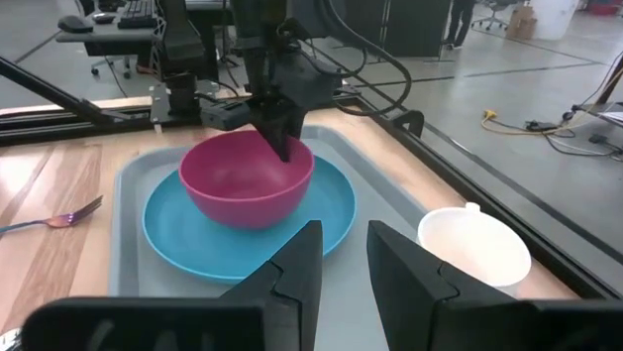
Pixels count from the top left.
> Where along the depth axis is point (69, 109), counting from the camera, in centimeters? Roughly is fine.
From the lens, point (69, 109) is about 55cm away.
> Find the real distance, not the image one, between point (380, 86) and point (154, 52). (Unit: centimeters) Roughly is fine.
Between point (380, 86) and point (154, 52), the distance is 302cm.
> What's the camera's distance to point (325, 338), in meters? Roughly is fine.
Looking through the camera, point (325, 338) is about 0.29m away.
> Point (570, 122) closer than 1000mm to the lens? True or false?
false
